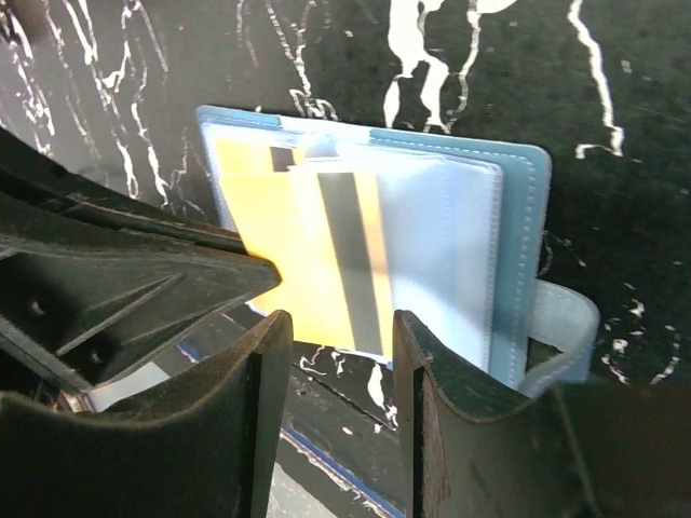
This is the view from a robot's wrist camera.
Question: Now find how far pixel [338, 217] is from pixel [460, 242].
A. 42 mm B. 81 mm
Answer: A

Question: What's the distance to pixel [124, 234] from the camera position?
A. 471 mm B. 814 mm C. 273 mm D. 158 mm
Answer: D

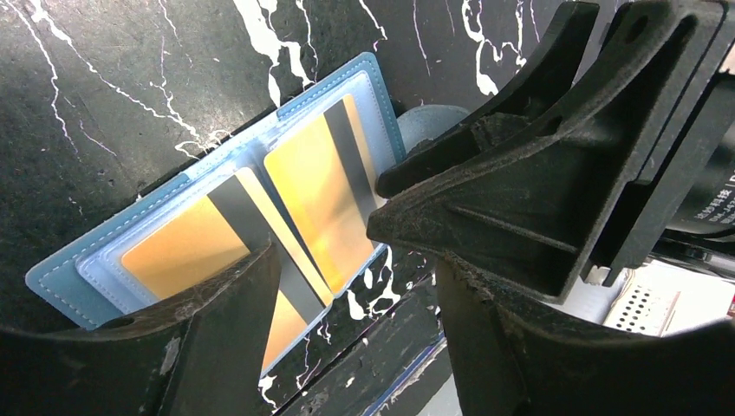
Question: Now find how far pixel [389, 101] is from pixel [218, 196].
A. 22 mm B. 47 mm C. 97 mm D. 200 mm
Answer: C

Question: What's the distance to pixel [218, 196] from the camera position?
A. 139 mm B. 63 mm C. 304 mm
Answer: A

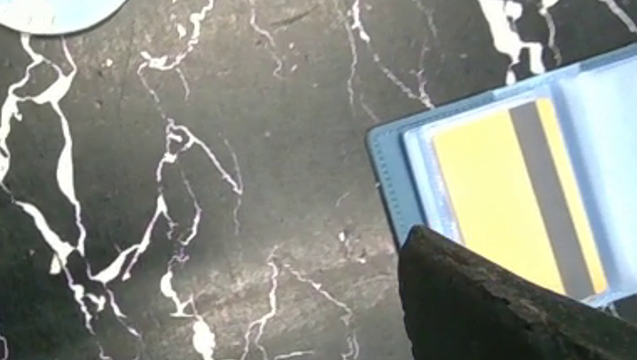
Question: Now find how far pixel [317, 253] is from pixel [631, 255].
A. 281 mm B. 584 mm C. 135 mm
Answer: C

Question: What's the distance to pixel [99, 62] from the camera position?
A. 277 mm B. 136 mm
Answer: A

